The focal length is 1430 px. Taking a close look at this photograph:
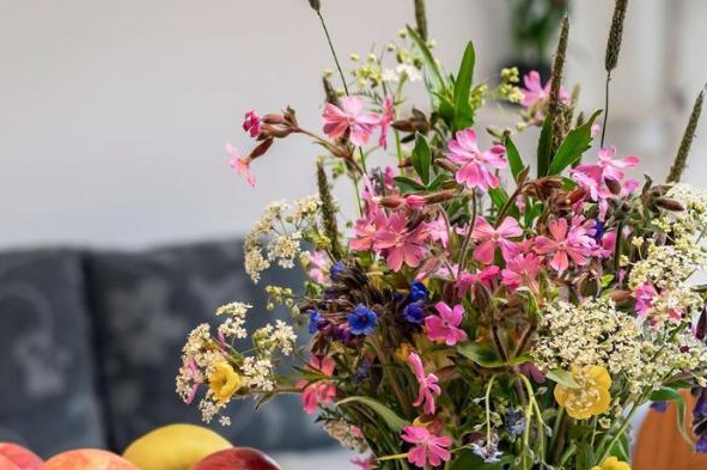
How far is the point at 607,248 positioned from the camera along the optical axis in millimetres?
823

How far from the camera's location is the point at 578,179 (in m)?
0.79

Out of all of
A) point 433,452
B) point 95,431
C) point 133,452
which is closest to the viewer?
point 433,452

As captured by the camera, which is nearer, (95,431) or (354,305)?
(354,305)

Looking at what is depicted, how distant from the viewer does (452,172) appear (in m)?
0.83

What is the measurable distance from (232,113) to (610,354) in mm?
2783

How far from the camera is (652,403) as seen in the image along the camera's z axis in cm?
87

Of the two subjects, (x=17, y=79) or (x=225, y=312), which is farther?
(x=17, y=79)

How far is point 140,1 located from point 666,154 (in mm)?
1656

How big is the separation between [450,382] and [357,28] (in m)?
2.98

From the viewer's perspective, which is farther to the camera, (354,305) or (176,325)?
(176,325)

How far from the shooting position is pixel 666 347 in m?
0.79

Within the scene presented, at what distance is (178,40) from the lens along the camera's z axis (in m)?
3.38

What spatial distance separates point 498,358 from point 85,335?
2146 millimetres

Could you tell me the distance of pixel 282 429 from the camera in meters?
2.98

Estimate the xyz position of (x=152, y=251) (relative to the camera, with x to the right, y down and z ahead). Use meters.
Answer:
(-0.42, 0.04, 3.01)

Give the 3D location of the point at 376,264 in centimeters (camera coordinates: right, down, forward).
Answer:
(1, 2, 82)

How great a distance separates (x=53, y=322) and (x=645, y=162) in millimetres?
2039

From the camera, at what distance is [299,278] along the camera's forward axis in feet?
9.62

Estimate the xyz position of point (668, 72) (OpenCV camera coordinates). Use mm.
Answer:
(883, -458, 4127)

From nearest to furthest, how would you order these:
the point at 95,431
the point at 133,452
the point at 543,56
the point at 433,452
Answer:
the point at 433,452 → the point at 133,452 → the point at 95,431 → the point at 543,56

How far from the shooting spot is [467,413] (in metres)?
0.81

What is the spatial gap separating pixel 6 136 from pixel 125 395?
0.68m
